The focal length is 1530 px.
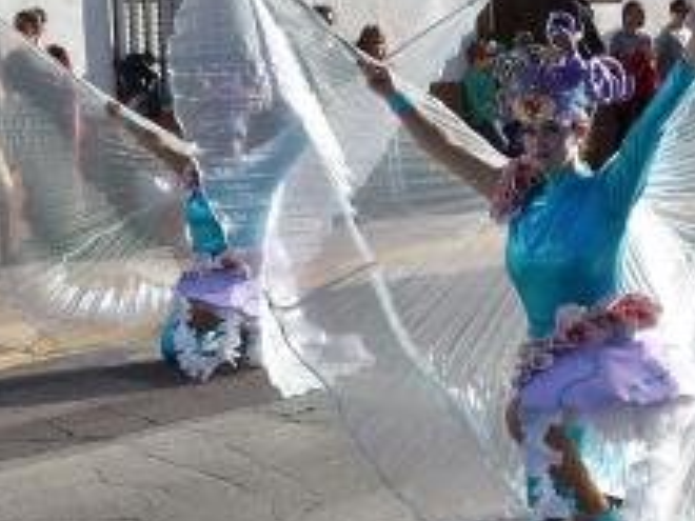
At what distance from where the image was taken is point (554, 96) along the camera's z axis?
4.83m

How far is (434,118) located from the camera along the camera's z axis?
17.3 ft

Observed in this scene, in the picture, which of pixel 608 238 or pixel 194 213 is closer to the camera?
pixel 608 238

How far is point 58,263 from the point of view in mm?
7556

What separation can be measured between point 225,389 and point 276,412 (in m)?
0.55

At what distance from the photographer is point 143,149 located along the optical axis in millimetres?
7451

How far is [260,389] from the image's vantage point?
7377 millimetres

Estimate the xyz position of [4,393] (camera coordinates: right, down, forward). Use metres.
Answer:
(-1.72, 0.67, 7.54)

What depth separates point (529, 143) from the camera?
192 inches

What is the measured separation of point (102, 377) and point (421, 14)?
6947 millimetres

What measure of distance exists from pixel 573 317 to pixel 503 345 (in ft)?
1.70

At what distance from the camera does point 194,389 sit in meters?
7.41

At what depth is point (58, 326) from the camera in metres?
7.63

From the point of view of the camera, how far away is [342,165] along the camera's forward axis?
507 cm

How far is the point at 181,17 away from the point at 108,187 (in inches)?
76.4

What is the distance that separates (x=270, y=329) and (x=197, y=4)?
4.04 ft

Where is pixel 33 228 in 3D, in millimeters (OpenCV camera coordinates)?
(-1569, -162, 7546)

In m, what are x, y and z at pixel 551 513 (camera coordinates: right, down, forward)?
(0.66, 0.84, 5.18)

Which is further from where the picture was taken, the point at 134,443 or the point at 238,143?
the point at 134,443

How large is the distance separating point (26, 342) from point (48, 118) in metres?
1.81
